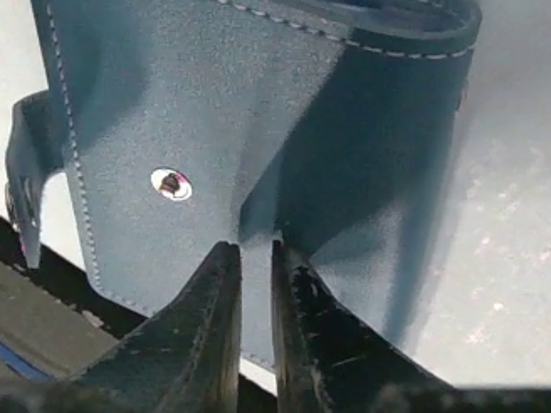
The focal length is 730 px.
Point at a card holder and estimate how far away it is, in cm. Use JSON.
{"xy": [239, 116], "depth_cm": 12.1}
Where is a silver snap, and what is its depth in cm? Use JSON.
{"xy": [170, 183], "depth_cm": 14.1}
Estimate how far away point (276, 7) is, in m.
0.104
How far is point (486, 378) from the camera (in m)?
0.164
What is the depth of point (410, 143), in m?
0.118
